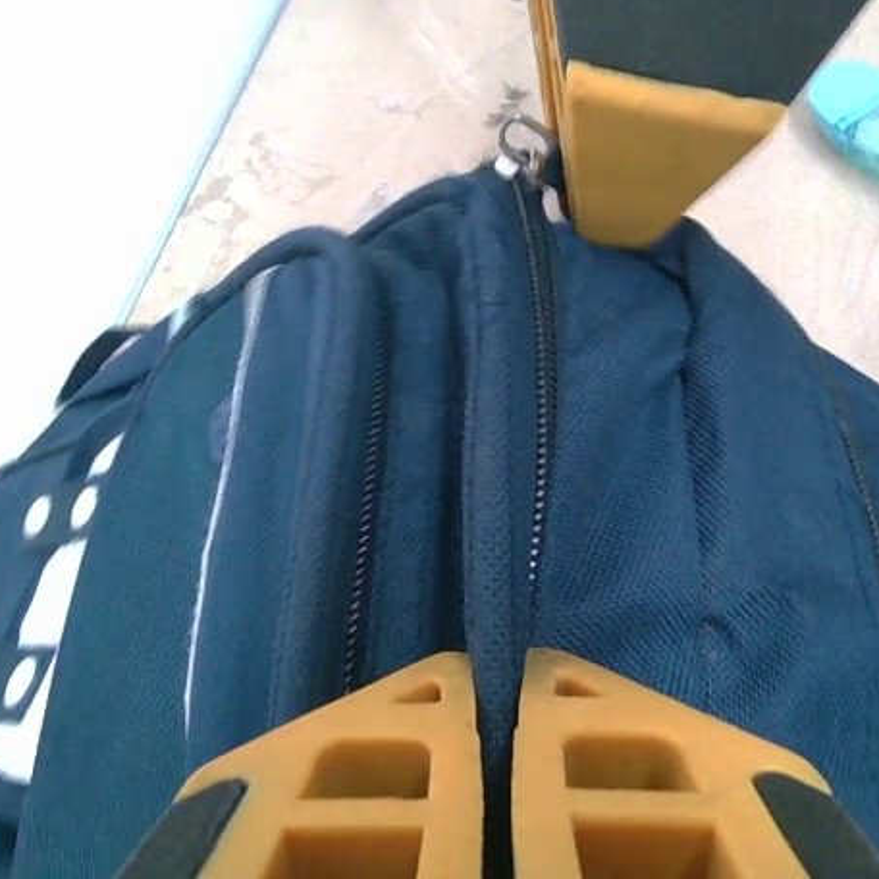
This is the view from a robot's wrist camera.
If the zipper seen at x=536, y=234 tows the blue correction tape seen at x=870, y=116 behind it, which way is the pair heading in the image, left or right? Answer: left
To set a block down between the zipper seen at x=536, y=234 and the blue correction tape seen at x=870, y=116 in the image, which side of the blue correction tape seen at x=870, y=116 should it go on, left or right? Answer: left
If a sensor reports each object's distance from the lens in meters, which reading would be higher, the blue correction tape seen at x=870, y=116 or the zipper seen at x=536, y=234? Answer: the blue correction tape
